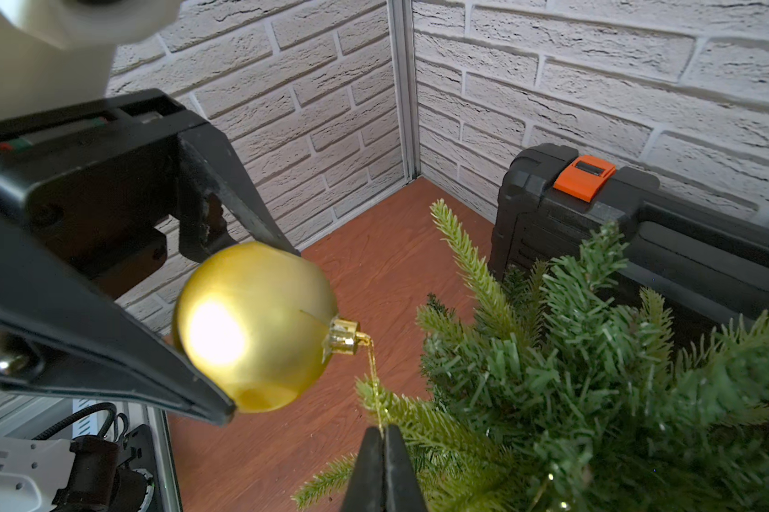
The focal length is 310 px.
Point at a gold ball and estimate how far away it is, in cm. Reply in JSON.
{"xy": [257, 307], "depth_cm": 9.6}
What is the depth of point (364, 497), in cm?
6.7
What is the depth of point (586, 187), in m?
0.305
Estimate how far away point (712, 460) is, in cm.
11.7
